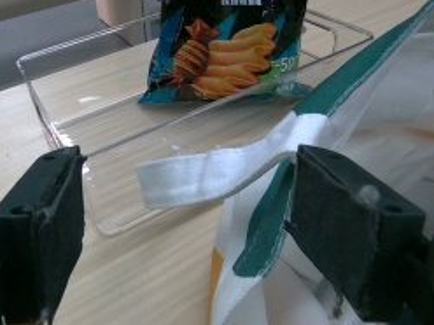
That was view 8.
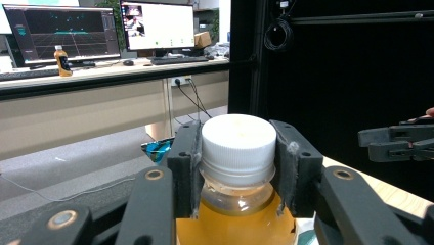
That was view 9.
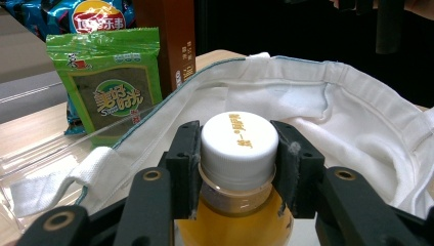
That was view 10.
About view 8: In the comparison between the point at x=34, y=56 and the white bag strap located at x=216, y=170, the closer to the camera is the white bag strap located at x=216, y=170.
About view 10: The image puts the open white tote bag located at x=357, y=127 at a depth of 9.5 inches.
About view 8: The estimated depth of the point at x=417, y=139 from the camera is 11.3 inches.
